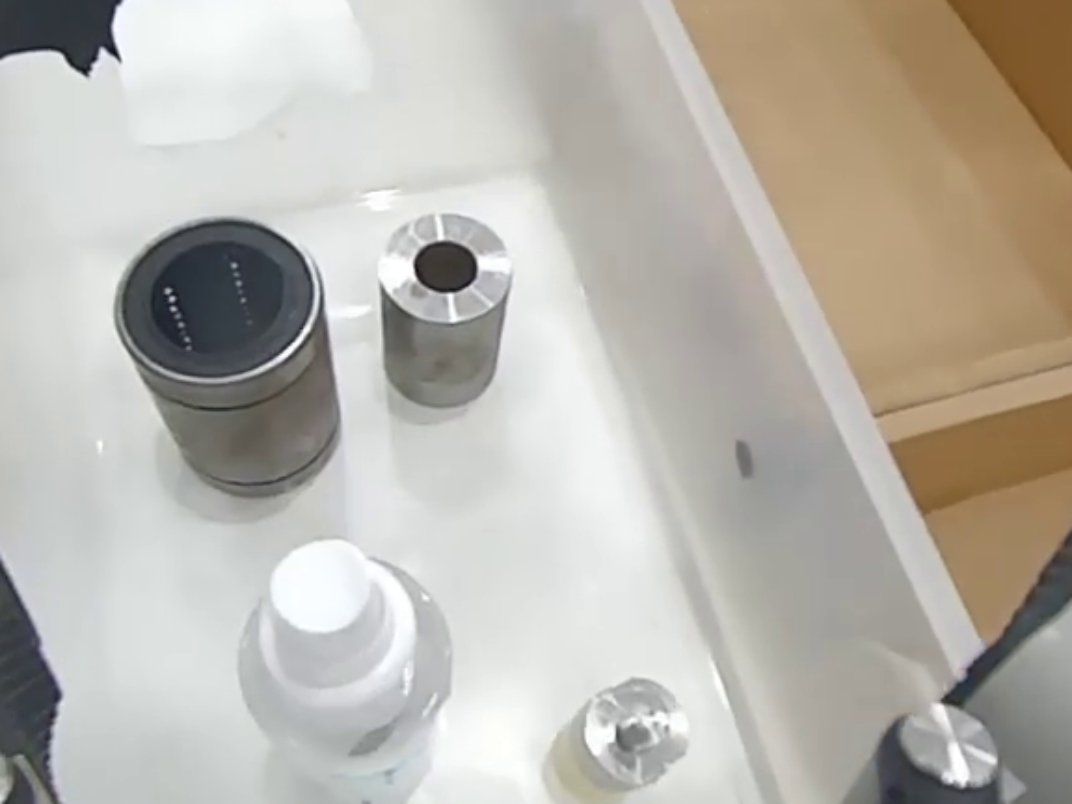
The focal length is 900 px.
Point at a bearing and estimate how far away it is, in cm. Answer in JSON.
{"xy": [224, 358], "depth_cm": 21.3}
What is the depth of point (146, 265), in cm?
22.3
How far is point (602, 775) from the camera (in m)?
0.222
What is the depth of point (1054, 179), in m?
0.346
